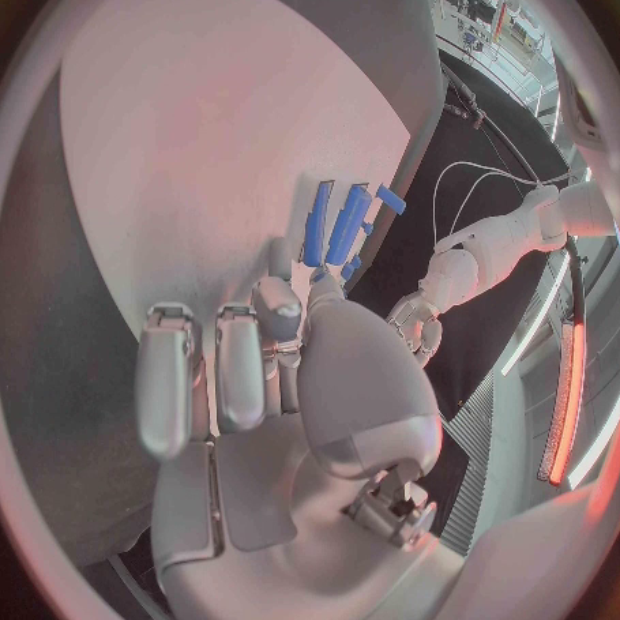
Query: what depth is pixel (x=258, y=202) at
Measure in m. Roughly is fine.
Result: 0.09m
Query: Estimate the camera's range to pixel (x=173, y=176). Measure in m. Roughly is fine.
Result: 0.05m
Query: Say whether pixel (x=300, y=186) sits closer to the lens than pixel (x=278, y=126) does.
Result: No
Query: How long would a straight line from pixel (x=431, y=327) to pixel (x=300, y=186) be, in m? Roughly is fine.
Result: 0.35m
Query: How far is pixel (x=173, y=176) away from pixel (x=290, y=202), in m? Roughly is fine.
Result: 0.07m
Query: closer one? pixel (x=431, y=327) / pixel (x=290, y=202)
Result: Pixel (x=290, y=202)
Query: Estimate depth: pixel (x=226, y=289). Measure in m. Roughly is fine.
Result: 0.11m
